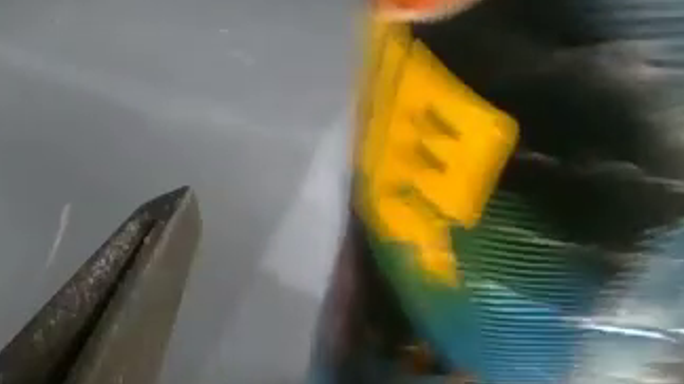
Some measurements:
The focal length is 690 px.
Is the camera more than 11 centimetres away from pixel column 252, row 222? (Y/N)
Y
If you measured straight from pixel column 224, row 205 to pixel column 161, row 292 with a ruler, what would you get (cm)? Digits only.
10.9
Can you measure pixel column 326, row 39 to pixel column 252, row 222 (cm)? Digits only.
9.7
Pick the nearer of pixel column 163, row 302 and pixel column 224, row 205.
pixel column 163, row 302
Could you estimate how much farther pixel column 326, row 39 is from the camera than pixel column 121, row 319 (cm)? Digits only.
18.5
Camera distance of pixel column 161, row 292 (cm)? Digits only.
11.0
